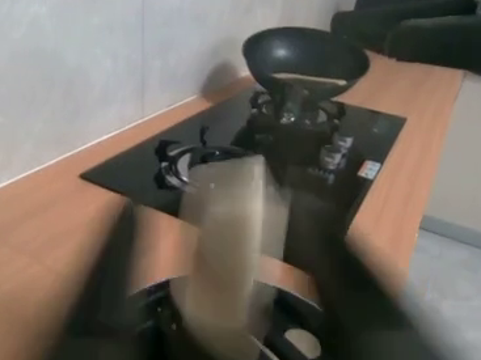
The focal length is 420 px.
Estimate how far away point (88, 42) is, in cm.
71.0
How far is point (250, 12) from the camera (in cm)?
114.0
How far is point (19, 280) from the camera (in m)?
0.48
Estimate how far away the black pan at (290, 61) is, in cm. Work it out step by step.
Actual size ~ 26.4 cm
Opposite edges: (246, 58), (367, 68)
Size in the image = sqrt((367 - 246)**2 + (68 - 58)**2) = 121 px
Distance from the camera = focal length * actual size / size in the image = 420 * 26.4 / 121 = 91.6 cm
